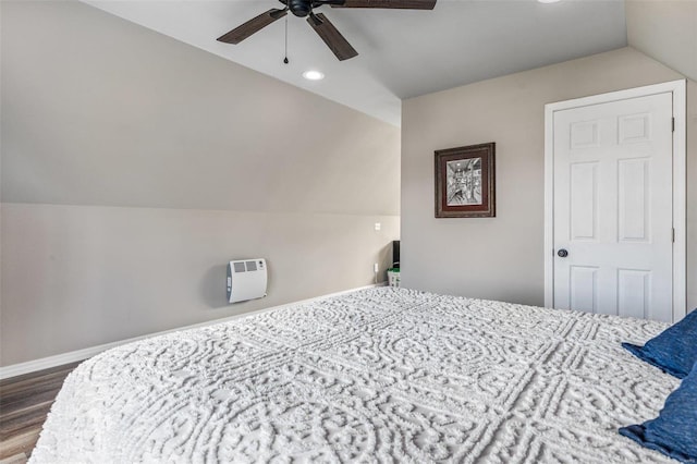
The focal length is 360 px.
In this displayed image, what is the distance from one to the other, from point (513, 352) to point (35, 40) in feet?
9.78

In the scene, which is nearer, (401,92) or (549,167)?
(549,167)

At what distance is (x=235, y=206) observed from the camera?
3.92 metres

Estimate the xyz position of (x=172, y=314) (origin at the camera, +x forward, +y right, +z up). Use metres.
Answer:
(3.48, -1.69, -0.79)

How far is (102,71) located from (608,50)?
3633mm

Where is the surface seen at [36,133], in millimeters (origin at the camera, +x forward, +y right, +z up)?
(2422, -2083, 658)

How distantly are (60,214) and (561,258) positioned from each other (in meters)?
4.00

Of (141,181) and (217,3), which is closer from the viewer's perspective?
(217,3)

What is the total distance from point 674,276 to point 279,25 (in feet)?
10.5

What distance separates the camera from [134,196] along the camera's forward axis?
3137 millimetres

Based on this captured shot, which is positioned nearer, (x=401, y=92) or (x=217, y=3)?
(x=217, y=3)

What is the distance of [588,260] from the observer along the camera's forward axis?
2.86 meters

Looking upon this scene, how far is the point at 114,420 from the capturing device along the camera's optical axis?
85cm

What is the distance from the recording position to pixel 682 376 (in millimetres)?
1036

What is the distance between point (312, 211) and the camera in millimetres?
4758

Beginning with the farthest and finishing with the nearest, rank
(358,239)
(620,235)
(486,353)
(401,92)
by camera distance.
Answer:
(358,239) > (401,92) > (620,235) > (486,353)

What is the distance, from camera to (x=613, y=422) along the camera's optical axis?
80 centimetres

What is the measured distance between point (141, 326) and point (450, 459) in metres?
3.34

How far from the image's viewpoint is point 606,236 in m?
2.78

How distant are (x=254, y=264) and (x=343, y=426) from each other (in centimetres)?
339

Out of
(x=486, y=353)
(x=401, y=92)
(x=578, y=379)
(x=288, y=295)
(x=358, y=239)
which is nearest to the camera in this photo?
(x=578, y=379)

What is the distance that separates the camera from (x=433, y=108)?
3.64 metres

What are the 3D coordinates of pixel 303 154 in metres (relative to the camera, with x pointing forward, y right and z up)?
(4.07, -0.51, 0.87)
